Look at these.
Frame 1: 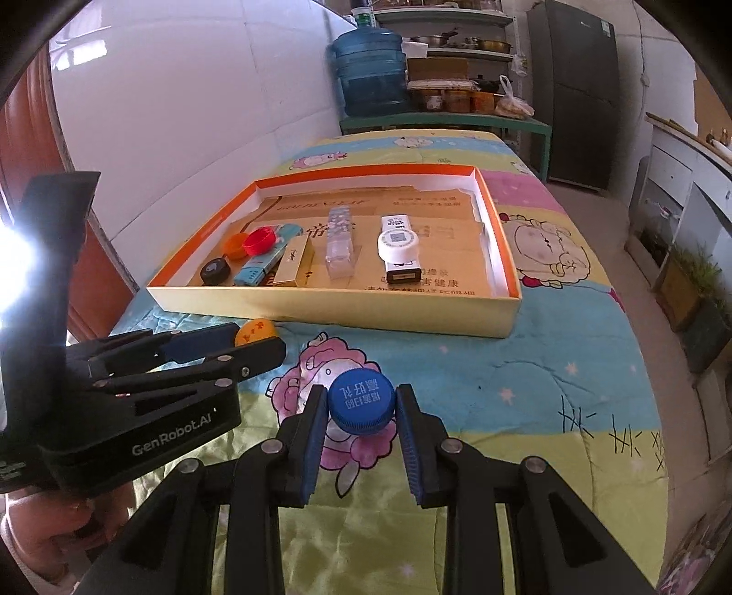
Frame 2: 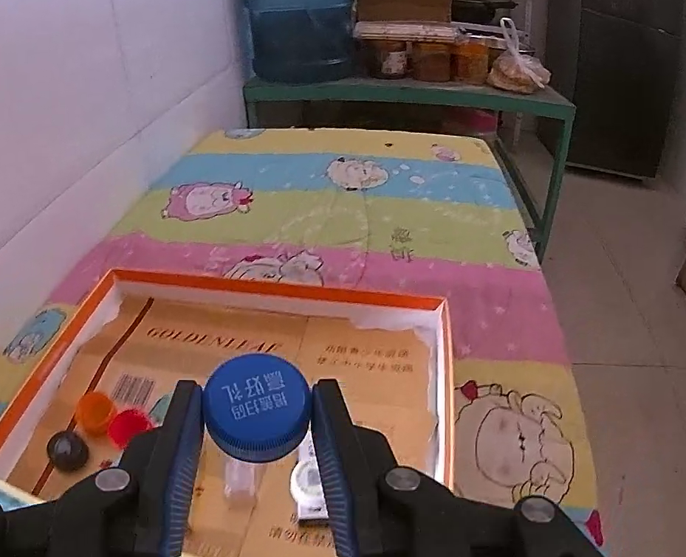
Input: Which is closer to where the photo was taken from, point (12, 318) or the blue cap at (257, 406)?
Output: the blue cap at (257, 406)
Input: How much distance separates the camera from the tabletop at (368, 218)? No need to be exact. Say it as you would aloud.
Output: twenty-one inches
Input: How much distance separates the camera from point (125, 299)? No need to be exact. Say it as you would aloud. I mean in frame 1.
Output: ten inches
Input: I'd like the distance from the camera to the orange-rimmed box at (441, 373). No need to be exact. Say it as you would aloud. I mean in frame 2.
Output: thirteen inches
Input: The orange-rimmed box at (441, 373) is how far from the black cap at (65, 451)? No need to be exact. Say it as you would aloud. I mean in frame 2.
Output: eleven inches
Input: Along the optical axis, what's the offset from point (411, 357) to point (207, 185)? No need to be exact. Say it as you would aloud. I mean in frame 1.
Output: eight inches
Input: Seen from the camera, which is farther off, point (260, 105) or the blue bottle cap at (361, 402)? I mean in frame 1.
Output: point (260, 105)
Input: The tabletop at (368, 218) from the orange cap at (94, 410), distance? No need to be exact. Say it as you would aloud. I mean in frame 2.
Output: fourteen inches
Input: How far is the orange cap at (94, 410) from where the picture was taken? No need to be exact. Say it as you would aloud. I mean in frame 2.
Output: eleven inches
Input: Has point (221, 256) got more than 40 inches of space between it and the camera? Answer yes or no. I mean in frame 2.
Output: no
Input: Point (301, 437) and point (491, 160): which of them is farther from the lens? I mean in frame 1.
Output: point (491, 160)
